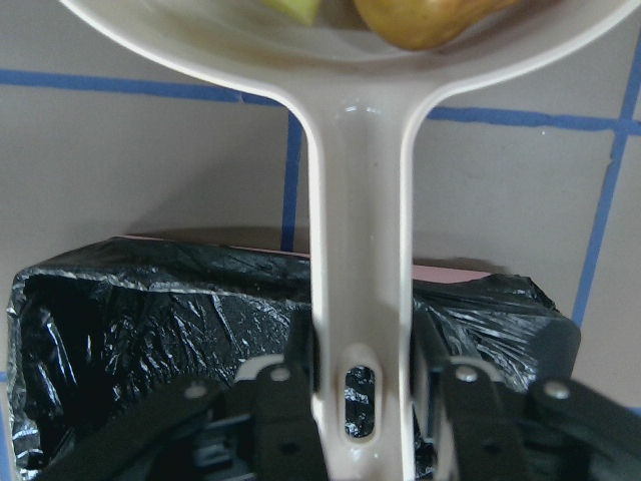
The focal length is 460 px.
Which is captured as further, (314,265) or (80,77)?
(80,77)

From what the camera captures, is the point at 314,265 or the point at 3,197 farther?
the point at 3,197

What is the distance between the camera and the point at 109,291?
0.29 m

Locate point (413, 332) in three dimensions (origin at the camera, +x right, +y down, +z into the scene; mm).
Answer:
(26, 28, 138)

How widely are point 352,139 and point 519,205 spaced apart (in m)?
0.25

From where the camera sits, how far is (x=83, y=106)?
1.076 ft

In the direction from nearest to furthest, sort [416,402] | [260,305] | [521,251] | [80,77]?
[416,402]
[260,305]
[80,77]
[521,251]

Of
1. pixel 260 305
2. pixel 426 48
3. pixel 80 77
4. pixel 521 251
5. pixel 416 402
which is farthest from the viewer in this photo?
pixel 521 251

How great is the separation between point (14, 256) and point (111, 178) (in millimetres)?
95

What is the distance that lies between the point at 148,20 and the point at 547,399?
15.0cm

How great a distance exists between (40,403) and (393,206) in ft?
0.90

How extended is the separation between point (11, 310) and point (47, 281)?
0.03 m

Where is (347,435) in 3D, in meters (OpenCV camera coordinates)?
(0.007, 0.063, 0.148)

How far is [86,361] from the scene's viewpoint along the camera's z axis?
29.5cm

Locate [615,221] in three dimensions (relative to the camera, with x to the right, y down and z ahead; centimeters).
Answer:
(22.2, -1.3, 35.3)

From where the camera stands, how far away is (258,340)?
0.950ft

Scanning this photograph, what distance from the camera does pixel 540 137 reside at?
1.121 ft

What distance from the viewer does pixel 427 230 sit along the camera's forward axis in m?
0.35

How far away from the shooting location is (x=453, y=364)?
11.3cm

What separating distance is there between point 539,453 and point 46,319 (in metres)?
0.29

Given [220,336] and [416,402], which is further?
[220,336]

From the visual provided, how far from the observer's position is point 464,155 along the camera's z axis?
1.123 ft

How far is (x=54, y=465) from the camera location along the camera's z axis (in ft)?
0.26
